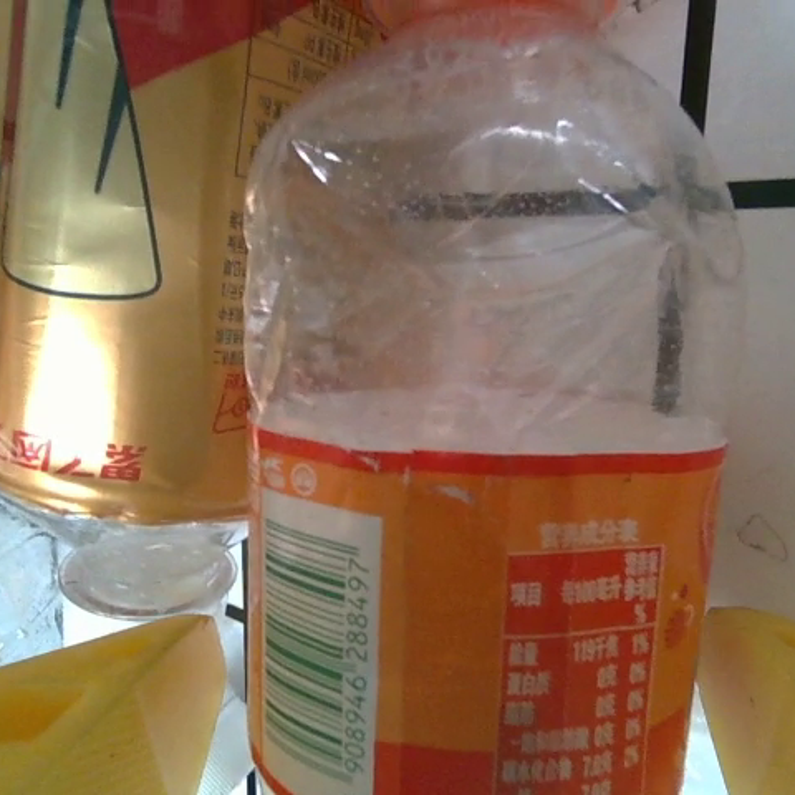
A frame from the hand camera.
**Question:** With x increasing toward the image's left edge, which of the gold-and-red bottle at (80, 247) or the orange-labelled bottle at (489, 497) has the larger x? Return JSON.
**Answer:** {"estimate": "the gold-and-red bottle"}

**Question:** In this photo, which way should my eyes move to go from the gold-and-red bottle at (80, 247) to the orange-labelled bottle at (489, 497), right or left? Return JSON.
**Answer:** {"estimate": "right"}

